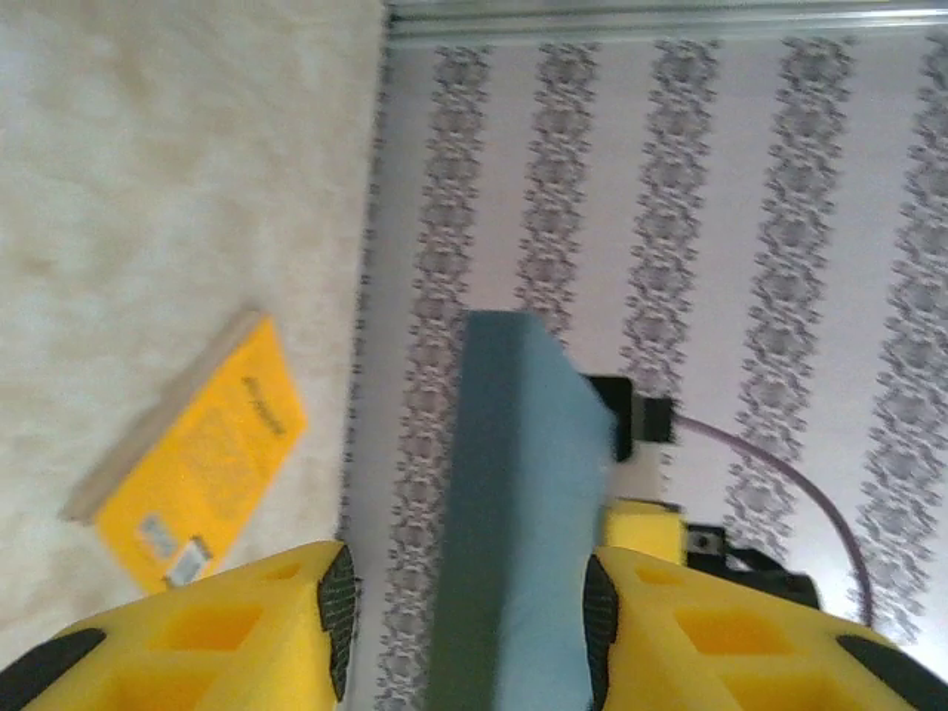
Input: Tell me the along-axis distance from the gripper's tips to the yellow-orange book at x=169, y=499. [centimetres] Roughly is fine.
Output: It's 24 centimetres.
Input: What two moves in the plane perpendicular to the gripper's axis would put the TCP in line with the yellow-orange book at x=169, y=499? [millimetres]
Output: Go 214 millimetres left and 195 millimetres down.
